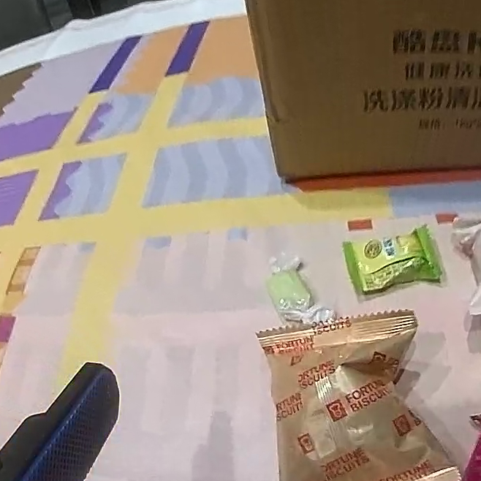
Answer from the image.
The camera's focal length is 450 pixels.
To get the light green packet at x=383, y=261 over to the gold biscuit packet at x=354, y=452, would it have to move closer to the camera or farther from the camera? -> Closer
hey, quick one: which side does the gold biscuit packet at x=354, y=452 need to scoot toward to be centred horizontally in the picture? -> Left
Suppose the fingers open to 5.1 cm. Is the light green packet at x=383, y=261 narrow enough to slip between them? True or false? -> True
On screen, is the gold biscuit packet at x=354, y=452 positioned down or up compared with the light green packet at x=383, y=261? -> Down
